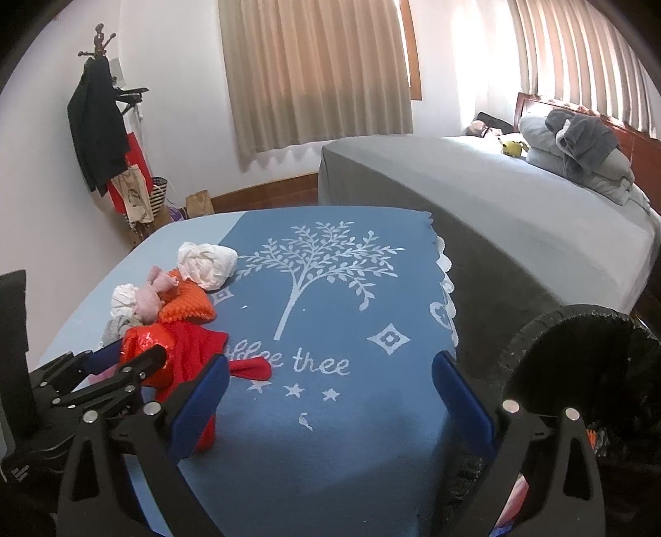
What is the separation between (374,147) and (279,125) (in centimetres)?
99.0

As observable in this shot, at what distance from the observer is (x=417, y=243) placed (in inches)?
12.21

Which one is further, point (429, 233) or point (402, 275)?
point (429, 233)

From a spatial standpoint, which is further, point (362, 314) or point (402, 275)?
point (402, 275)

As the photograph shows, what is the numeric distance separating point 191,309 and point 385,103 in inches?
89.29

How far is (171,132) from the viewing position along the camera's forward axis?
1.50m

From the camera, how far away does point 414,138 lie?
1410 mm

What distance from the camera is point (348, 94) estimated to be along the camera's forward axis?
1655 millimetres

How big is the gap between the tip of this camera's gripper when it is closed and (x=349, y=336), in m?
0.08

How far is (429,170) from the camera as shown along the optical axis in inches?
29.95

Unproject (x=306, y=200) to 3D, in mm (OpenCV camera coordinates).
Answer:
(-208, -678, 2062)

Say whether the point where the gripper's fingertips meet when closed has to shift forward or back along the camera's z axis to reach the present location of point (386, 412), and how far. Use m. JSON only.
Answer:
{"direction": "forward", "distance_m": 0.021}

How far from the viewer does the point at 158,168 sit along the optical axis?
1628 millimetres

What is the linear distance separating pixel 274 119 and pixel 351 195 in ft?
3.50

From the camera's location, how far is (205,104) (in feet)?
4.80

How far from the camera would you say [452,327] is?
21.8 cm

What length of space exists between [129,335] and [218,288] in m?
0.12

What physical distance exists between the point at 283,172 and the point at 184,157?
0.89m

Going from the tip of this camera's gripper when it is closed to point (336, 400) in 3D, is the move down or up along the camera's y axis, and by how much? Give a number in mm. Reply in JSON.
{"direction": "down", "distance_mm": 46}

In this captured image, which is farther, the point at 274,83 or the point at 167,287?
the point at 274,83

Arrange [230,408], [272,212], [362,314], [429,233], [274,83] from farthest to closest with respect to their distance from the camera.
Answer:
[274,83] → [272,212] → [429,233] → [362,314] → [230,408]

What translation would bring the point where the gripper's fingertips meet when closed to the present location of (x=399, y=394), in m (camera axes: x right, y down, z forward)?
(0.046, 0.042, 0.031)

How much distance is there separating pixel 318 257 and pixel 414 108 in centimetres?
243.1

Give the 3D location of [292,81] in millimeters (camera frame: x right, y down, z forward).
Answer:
(-304, -1551, 1503)

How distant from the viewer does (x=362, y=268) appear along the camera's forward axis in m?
0.28

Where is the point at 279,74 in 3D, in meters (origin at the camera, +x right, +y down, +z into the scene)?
(-0.399, -1.598, 1.452)

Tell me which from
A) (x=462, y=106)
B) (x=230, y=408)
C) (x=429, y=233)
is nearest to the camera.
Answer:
(x=230, y=408)
